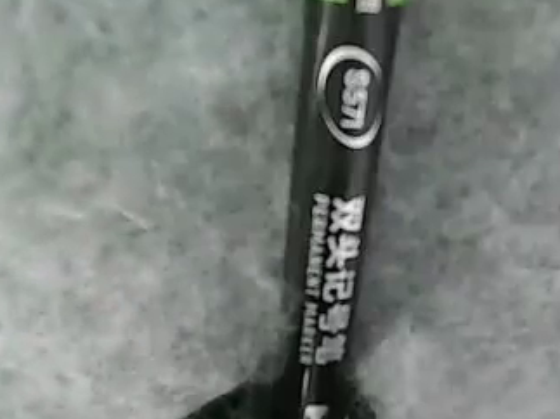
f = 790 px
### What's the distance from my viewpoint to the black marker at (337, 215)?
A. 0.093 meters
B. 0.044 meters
A

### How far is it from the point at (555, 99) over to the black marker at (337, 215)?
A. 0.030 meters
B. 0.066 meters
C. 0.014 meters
A

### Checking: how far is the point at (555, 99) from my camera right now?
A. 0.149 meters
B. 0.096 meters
B

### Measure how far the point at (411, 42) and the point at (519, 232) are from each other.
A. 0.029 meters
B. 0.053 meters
A

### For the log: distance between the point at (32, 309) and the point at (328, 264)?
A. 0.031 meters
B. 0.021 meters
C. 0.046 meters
C

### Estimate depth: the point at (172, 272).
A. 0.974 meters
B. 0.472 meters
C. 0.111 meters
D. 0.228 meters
C

